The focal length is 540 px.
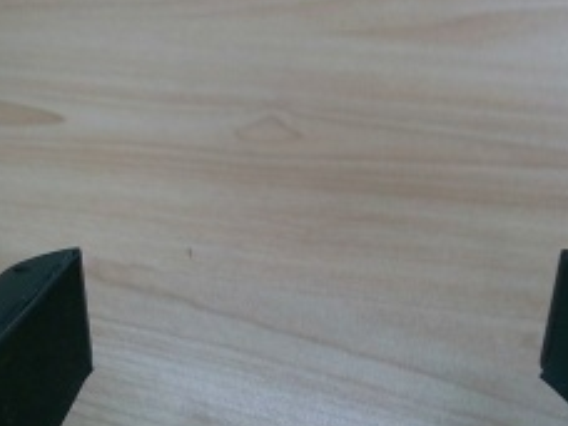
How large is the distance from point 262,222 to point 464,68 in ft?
0.286

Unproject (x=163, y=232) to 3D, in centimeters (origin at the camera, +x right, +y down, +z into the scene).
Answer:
(-3.6, 0.6, 15.8)

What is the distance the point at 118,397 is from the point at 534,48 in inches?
6.64

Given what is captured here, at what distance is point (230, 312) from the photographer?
14.2 cm

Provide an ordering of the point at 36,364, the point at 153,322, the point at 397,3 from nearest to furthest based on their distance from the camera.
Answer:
the point at 36,364 < the point at 153,322 < the point at 397,3

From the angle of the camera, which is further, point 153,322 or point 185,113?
point 185,113

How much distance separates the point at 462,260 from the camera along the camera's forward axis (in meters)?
0.144

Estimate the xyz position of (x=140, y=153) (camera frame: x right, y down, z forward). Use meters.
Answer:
(-0.047, -0.019, 0.177)

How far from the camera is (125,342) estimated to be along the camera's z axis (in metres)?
0.140

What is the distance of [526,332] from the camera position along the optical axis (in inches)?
5.17

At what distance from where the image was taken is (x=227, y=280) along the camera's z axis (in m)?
0.147

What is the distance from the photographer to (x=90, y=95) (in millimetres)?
195

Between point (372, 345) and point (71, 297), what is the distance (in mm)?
75

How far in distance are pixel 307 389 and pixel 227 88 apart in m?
0.108

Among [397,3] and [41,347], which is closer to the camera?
[41,347]

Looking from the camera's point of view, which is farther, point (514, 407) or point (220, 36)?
point (220, 36)

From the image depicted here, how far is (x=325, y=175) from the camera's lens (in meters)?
0.164

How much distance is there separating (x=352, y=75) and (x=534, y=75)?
0.190 ft

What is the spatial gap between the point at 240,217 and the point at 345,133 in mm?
44

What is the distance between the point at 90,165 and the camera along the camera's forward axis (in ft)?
0.577

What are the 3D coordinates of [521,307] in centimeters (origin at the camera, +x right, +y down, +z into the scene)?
(5.9, 2.4, 13.5)

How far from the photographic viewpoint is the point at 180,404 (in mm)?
129

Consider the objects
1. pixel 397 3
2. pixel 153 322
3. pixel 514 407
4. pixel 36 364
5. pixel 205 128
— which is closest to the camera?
pixel 36 364
